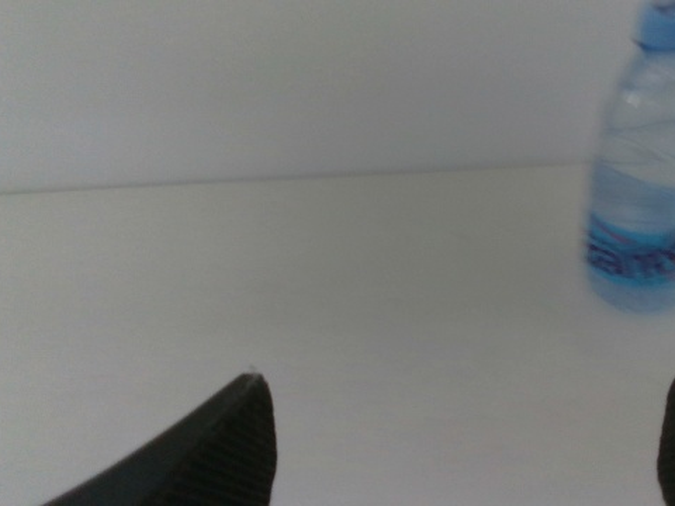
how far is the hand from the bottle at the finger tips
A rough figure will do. roughly 9in
